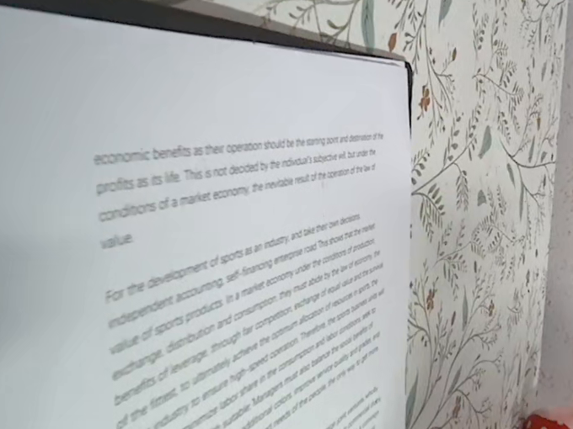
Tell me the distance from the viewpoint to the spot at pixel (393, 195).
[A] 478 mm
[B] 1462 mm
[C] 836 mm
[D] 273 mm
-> [D]
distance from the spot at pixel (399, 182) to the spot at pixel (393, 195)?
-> 8 mm
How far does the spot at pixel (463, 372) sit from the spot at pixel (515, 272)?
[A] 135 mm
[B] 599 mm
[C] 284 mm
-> [A]
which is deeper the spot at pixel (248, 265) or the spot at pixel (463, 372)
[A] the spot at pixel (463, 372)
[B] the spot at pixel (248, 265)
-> [A]
